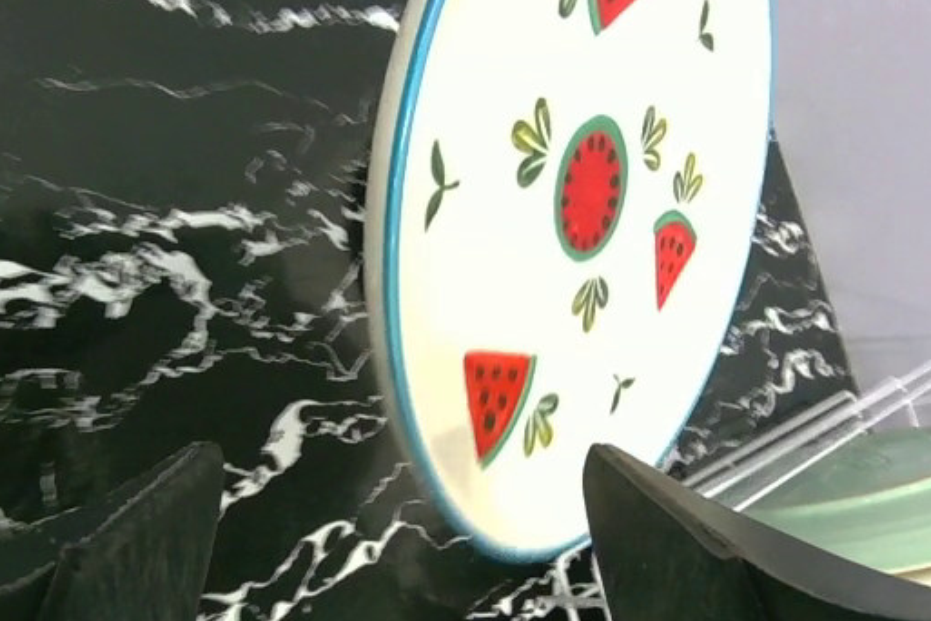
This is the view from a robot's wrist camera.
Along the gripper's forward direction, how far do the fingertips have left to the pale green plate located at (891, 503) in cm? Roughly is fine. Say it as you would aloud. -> six centimetres
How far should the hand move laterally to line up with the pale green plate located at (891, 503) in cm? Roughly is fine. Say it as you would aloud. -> right: nineteen centimetres
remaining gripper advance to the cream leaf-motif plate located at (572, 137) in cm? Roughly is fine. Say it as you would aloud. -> nine centimetres
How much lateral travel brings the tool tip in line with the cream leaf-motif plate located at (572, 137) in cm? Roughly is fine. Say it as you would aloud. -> right: five centimetres
